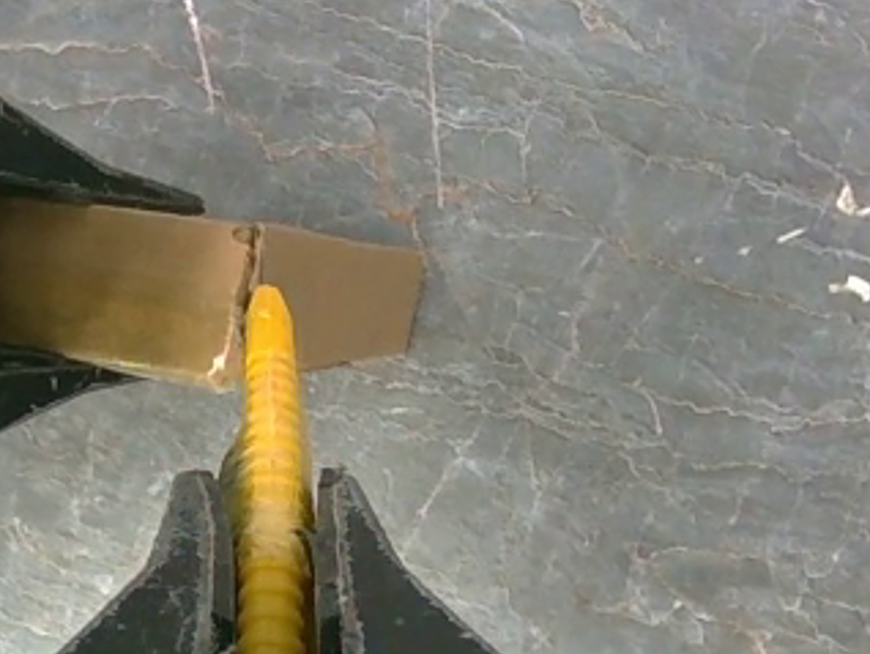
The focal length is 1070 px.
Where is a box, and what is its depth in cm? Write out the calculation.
Location: (127, 288)
Opposite edges: (125, 369), (142, 211)
Span in the image = √((142 - 125)² + (369 - 211)²) = 159 px
Real span ≈ 3.2 cm
Depth = focal length × real span / span in the image = 1070 × 3.2 / 159 = 21.5 cm
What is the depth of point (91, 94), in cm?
38.7
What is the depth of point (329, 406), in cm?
34.3
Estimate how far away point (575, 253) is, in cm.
32.3
